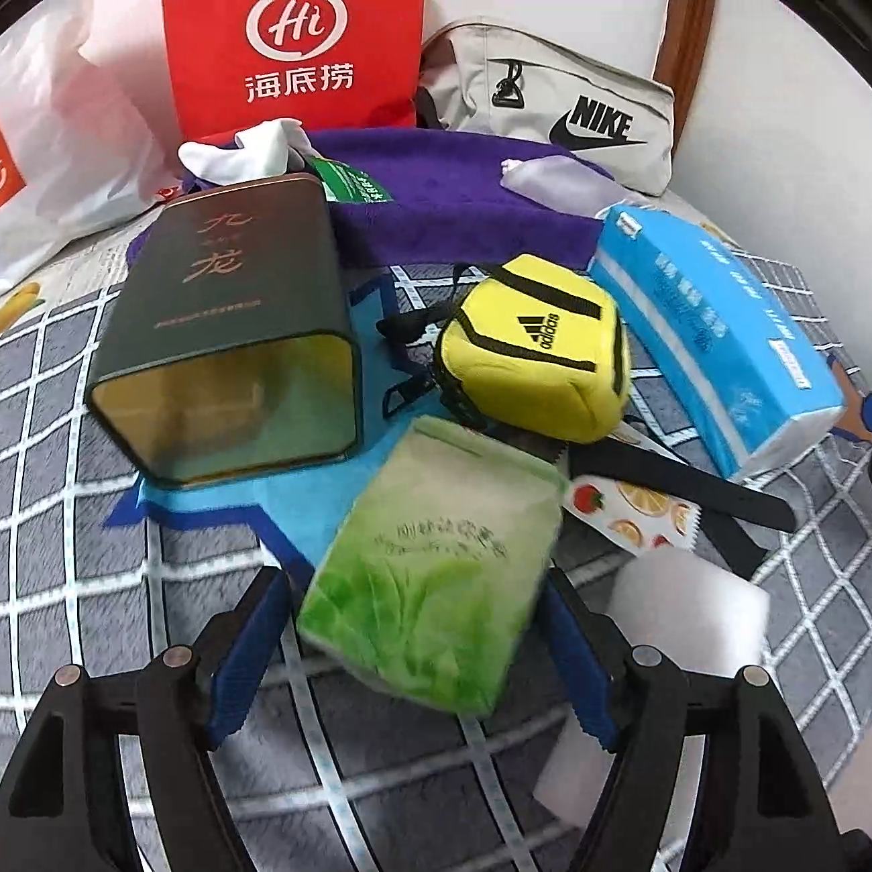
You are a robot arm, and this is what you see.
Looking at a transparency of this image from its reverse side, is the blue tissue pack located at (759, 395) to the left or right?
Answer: Left.
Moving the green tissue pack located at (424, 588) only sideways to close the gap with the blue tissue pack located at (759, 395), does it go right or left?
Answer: Right.
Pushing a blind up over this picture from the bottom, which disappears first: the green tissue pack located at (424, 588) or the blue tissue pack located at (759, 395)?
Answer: The green tissue pack.
